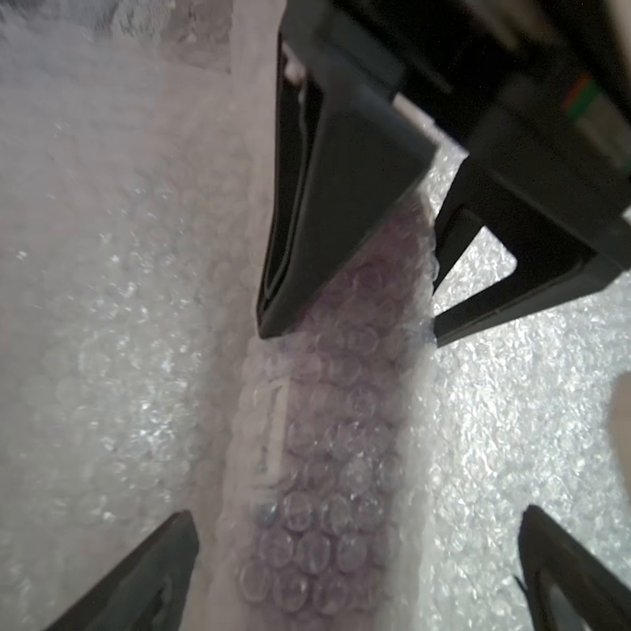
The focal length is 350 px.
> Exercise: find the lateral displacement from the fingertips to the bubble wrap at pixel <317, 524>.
Left: 1.2 centimetres.
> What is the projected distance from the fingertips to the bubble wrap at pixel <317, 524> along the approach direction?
0.9 centimetres.
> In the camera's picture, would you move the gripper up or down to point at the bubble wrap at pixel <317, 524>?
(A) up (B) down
(B)
